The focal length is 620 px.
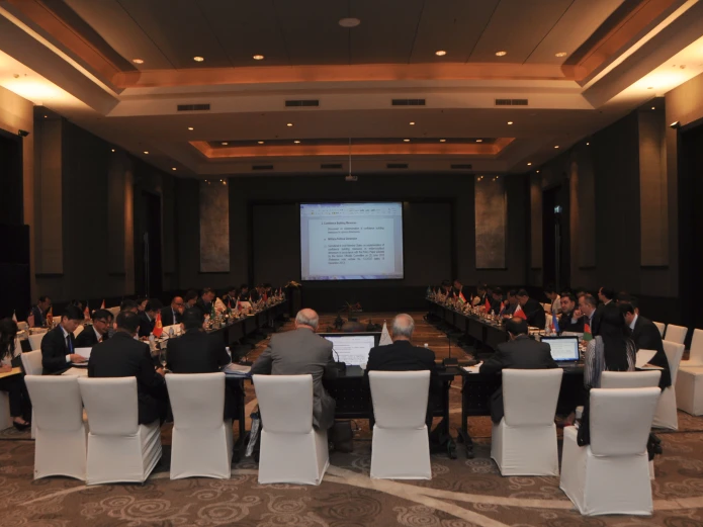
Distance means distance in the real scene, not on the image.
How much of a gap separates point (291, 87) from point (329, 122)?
1.33 m

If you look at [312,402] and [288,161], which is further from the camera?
[288,161]

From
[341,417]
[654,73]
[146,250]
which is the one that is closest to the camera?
[341,417]

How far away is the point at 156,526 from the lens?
132 inches

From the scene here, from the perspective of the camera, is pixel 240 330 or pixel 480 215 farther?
pixel 480 215

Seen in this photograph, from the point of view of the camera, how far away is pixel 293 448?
13.1ft

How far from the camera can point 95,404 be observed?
3.90 meters

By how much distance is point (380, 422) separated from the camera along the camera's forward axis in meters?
3.99

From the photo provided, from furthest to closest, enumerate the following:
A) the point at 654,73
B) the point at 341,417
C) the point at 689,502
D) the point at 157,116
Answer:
the point at 157,116, the point at 654,73, the point at 341,417, the point at 689,502

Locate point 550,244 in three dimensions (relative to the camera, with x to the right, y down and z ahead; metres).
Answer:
(5.09, -0.49, 15.63)

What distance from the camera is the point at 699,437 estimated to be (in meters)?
4.80

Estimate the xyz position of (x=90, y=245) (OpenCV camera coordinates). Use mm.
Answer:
(-4689, -327, 11177)

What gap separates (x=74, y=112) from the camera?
386 inches

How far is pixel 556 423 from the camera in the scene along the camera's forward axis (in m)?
5.27

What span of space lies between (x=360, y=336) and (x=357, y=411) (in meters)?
0.58

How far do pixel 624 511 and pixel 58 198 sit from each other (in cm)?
937

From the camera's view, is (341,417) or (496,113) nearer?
(341,417)

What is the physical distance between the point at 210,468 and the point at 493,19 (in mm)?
6453

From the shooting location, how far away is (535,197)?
53.1ft

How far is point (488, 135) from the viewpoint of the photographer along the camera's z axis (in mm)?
11940

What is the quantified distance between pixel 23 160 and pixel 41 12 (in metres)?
2.44

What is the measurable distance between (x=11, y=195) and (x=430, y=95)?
6.39m

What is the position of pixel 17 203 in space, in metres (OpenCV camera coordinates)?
(-4.85, -0.87, 9.06)
